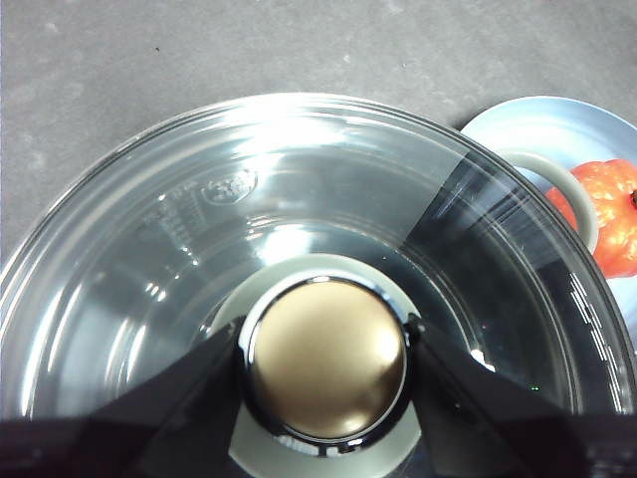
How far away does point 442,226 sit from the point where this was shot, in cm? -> 21.2 centimeters
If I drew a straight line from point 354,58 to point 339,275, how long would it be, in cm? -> 31.2 centimeters
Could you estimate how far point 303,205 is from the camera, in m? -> 0.224 meters
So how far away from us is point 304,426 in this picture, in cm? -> 10.6 centimeters
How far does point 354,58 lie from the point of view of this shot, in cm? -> 38.3 centimeters
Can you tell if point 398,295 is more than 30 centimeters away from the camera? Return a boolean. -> false
